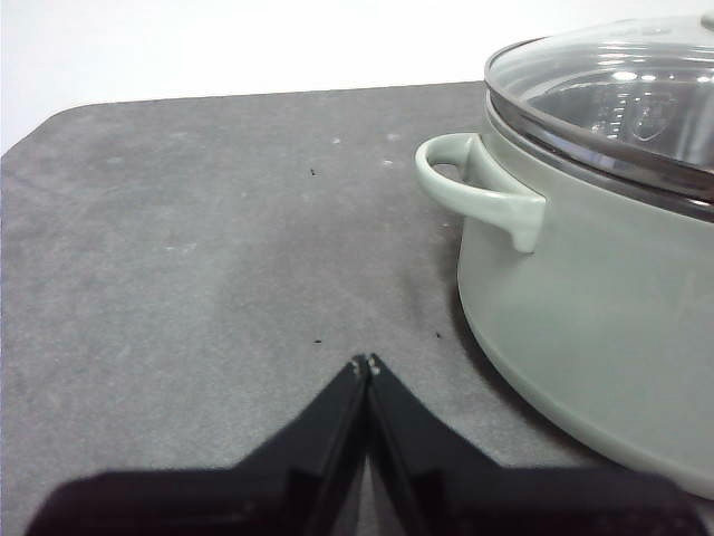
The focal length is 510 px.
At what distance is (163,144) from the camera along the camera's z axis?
58.5cm

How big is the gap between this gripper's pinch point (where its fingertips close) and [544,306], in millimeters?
106

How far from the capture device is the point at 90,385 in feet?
0.942

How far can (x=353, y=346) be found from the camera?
30.6 centimetres

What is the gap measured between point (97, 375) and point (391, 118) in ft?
1.506

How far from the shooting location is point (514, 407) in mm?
266

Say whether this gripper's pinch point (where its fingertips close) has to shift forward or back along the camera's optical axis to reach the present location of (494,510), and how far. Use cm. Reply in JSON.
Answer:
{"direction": "back", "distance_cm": 8.1}

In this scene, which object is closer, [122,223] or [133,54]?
[122,223]

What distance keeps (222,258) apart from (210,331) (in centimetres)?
8.1

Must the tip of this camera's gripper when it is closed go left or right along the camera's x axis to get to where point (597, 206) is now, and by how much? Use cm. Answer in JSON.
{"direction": "right", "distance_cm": 7.9}

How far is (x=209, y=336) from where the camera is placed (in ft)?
1.038

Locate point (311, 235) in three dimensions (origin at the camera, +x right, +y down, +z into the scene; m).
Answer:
(-0.044, -0.027, 0.412)

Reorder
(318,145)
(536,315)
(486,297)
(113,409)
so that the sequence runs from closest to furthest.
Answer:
1. (536,315)
2. (486,297)
3. (113,409)
4. (318,145)

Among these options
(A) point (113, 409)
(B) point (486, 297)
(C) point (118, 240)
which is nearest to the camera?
(B) point (486, 297)

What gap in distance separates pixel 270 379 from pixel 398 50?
1.946ft

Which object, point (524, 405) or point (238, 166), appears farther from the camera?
point (238, 166)

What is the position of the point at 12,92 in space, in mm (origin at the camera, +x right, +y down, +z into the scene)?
(-481, -241, 690)

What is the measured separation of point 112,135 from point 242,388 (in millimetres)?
465

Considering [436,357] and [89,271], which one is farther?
[89,271]

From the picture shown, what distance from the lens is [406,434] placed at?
8.9 cm

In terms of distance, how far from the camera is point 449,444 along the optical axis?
3.36 inches

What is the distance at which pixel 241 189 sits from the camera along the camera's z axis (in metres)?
0.484

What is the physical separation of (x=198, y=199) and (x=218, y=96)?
327 millimetres

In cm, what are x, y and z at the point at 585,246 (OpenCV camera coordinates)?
(7.9, -0.8, 18.3)

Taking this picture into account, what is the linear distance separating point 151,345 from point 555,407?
23.3 centimetres

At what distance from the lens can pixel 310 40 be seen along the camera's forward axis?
710 mm

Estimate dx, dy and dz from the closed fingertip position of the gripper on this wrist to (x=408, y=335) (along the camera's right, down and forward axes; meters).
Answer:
(0.027, 0.014, 0.180)
